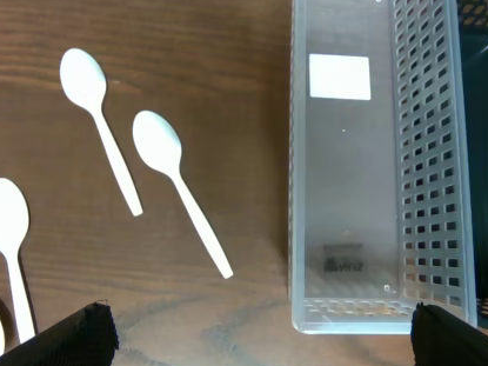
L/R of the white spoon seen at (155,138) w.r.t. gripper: left
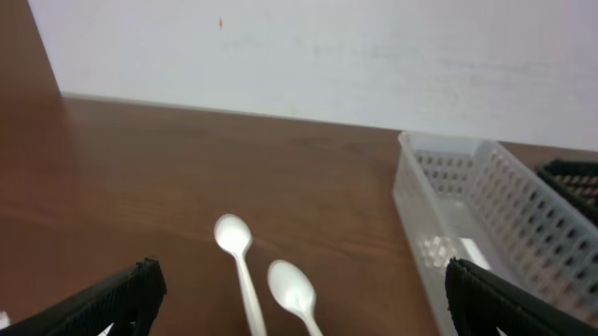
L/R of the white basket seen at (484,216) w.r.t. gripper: right
